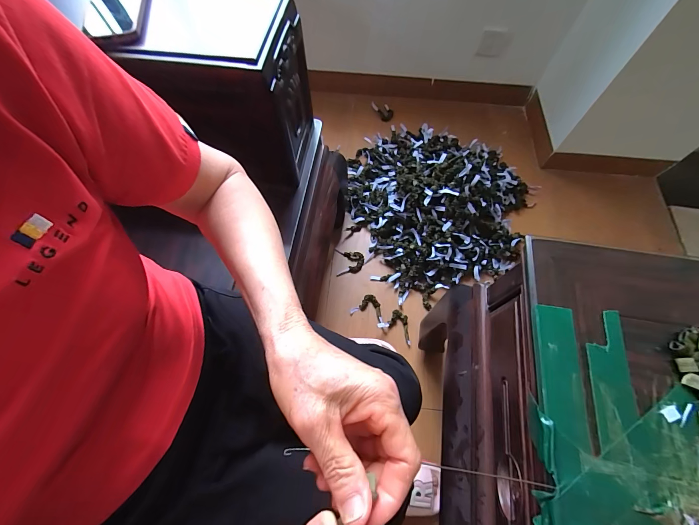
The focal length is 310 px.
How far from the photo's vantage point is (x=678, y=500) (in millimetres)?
272

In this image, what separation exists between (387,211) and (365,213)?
80 millimetres

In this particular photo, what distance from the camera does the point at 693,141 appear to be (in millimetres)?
939

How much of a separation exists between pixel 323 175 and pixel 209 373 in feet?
1.814

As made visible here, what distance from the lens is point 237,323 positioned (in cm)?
41.9

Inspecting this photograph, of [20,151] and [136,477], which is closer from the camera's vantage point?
[20,151]

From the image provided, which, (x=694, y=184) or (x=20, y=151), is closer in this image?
(x=20, y=151)

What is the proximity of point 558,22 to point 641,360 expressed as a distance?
1075mm

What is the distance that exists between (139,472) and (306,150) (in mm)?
587

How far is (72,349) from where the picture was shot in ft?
0.665

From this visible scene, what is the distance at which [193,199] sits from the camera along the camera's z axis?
301mm

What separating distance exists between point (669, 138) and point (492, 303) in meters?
0.975

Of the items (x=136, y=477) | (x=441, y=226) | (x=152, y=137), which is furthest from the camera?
(x=441, y=226)

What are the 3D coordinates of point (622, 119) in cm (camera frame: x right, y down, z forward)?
(81.3, -42.7, 92.4)

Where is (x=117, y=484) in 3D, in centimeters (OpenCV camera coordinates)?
(-20.2, 19.3, 27.1)

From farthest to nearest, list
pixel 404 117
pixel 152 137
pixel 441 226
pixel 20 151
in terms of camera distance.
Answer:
pixel 404 117
pixel 441 226
pixel 152 137
pixel 20 151

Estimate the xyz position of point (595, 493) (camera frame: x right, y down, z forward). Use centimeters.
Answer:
(21.8, 20.5, 27.5)

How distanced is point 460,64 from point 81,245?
1.350 metres

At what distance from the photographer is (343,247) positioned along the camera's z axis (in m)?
1.040

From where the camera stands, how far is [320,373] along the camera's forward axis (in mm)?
195

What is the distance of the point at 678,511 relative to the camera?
269 mm

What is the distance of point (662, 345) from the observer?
330 millimetres

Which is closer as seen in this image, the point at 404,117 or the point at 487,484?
the point at 487,484
